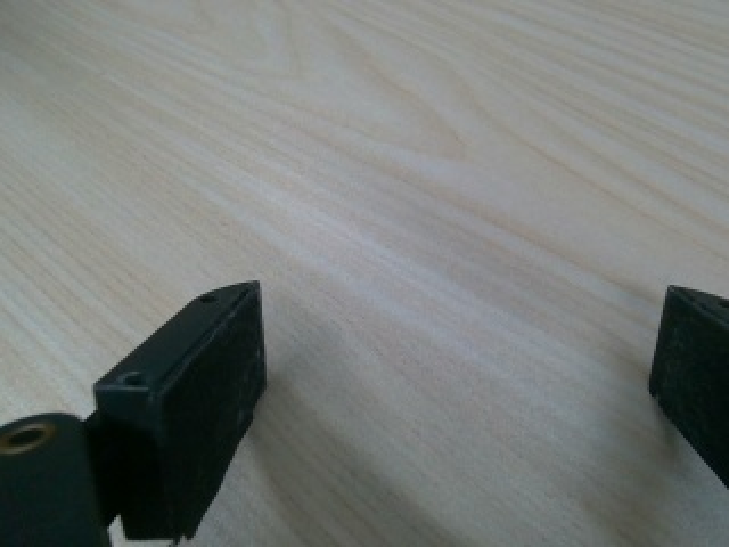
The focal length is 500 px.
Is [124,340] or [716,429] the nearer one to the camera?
[716,429]

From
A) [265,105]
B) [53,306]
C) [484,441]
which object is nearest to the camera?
[484,441]

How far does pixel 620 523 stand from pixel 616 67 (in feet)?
0.411

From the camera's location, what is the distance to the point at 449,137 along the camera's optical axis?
0.437ft

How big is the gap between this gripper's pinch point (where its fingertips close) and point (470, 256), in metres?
0.015

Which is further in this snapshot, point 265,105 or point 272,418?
point 265,105

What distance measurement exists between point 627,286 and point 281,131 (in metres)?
0.098

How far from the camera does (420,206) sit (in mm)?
123

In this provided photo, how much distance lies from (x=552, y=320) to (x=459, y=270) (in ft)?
0.078

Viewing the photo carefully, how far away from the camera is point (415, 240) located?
0.388 ft

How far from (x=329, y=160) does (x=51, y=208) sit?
7.1 cm

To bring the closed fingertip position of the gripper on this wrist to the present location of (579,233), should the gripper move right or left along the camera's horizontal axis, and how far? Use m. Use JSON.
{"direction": "right", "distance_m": 0.033}

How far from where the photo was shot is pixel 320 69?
0.150m

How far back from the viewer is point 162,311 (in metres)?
0.115

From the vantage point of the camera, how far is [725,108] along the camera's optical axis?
13.2 cm

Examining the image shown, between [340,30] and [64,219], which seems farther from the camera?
[340,30]

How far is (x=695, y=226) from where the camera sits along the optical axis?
0.374 ft

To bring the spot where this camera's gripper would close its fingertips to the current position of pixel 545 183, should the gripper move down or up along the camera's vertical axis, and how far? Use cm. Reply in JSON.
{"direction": "up", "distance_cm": 3.2}

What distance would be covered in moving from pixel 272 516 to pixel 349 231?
0.063 metres

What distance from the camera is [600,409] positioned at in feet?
0.314

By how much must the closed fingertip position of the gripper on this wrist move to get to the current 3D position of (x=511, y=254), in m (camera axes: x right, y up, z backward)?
(0.016, 0.013, -0.003)

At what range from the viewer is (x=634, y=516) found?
86mm

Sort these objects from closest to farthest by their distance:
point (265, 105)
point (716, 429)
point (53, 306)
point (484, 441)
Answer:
1. point (716, 429)
2. point (484, 441)
3. point (53, 306)
4. point (265, 105)

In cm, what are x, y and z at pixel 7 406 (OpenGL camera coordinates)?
(-7.2, -2.7, -10.6)

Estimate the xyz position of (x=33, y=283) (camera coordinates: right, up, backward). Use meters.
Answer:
(-0.076, -0.002, -0.120)

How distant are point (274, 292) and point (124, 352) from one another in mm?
34

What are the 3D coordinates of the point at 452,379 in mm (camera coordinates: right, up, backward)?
(18, -22, -101)
